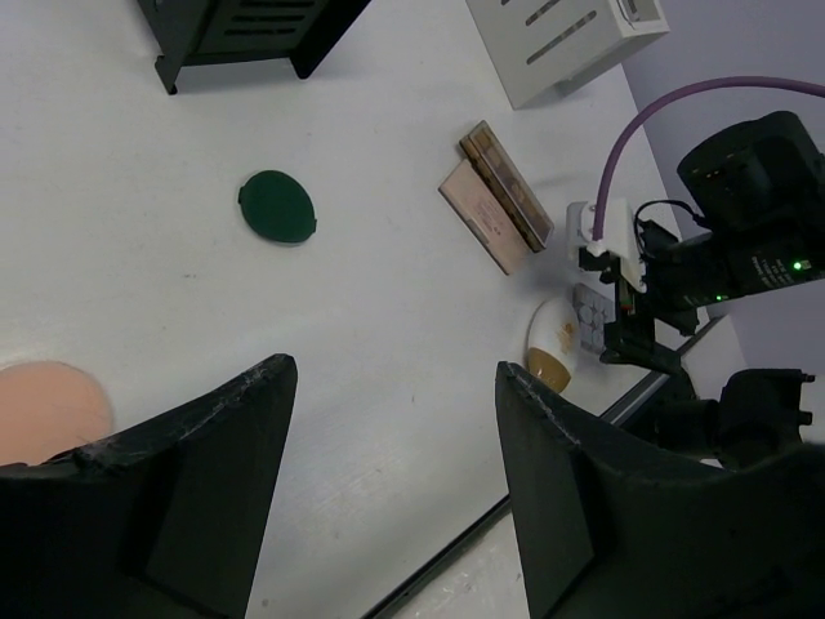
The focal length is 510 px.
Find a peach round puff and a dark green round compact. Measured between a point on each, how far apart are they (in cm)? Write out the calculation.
Peach round puff: at (44, 406), depth ~ 24.2 cm
Dark green round compact: at (279, 206), depth ~ 33.9 cm
Difference in the image plane ~ 14.7 cm
Depth difference = 33.9 - 24.2 = 9.7 cm
Straight-line distance = sqrt(difference in the image plane**2 + depth difference**2) = sqrt(14.7**2 + 9.7**2) = 17.6 cm
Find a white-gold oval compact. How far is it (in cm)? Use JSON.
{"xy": [551, 347], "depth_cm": 45.6}
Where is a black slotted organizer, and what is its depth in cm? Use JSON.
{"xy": [245, 31], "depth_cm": 30.1}
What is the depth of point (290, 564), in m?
0.303
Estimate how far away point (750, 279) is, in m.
0.363
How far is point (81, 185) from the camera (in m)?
0.274
